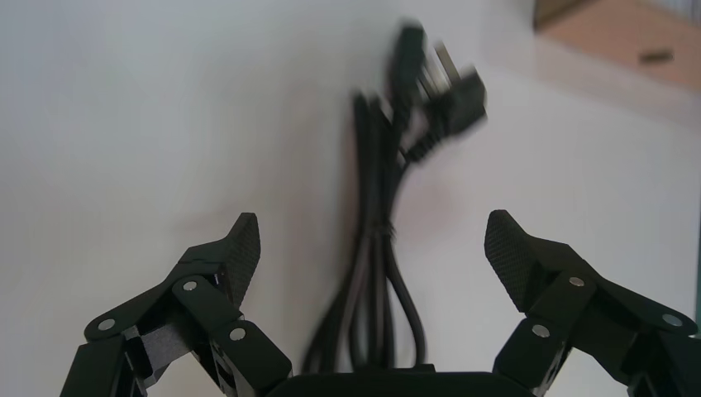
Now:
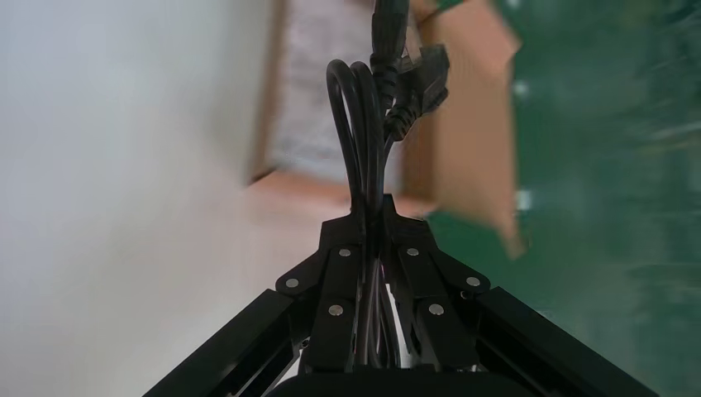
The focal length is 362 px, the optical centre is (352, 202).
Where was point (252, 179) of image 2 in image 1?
[533, 32]
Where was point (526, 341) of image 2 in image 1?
on the gripper
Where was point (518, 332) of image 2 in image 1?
on the gripper
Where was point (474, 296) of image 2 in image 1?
on the gripper
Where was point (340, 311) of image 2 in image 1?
on the gripper
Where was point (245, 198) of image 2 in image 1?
[521, 57]
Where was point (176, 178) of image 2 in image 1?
[456, 25]
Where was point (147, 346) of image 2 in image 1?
[436, 216]
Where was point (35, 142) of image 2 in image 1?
out of view
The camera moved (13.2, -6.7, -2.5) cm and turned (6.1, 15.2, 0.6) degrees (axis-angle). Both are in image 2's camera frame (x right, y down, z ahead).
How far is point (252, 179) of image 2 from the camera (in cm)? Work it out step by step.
Same point in image 1: (533, 32)
Lens distortion: small
Corrected for the turn = (533, 32) rotated by (-6.1, -15.2, -0.6) degrees = (419, 88)
Shift in x = 419 - 252 = 167 px
Pixels from centre = 419 - 352 = 67 px
Depth = (focal length * move right - pixels from centre * move ahead) / shift = (362 * 13.2 - 67 * (-2.5)) / 167 = (4778.4 - (-167.5)) / 167 = 4945.9 / 167 = 29.6 cm
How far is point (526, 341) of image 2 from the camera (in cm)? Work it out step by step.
Same point in image 1: it moves with the camera, so can't triangulate
Depth by eye ≈ 8.2 cm
